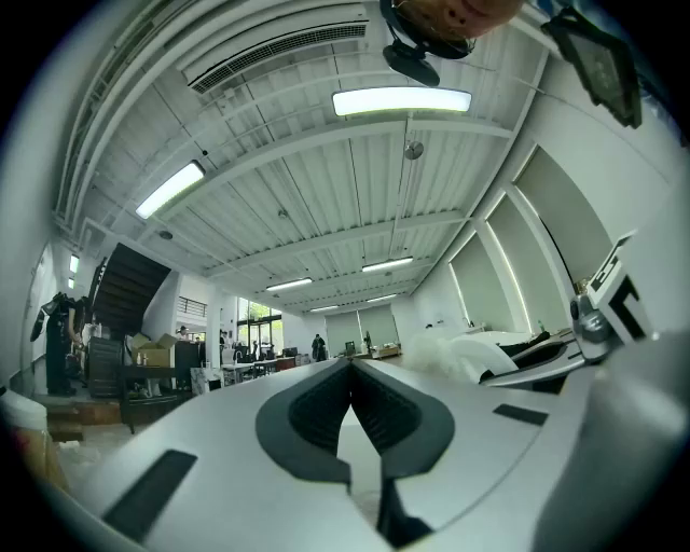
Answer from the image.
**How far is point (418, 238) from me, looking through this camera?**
about 11.1ft

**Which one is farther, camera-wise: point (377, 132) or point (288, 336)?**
point (288, 336)

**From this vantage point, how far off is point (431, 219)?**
about 8.6ft

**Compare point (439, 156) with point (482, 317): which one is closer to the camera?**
point (439, 156)

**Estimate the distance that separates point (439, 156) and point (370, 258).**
about 8.5ft

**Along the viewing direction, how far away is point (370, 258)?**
about 12.8ft

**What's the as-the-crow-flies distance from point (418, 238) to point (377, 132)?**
about 8.6ft

